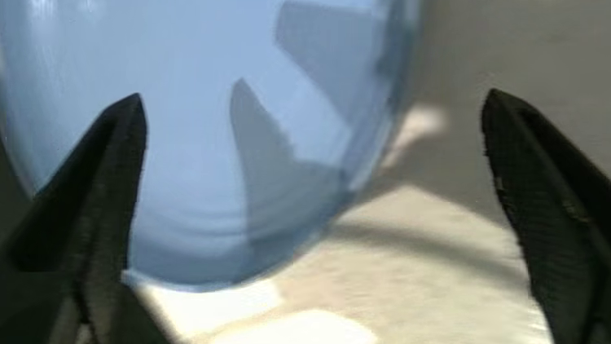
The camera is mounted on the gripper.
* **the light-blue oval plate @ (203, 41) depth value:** 19.7 cm
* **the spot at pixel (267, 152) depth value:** 19.0 cm
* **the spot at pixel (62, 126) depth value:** 24.0 cm
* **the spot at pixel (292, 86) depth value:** 18.1 cm
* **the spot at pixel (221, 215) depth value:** 20.5 cm
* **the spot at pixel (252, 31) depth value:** 18.6 cm
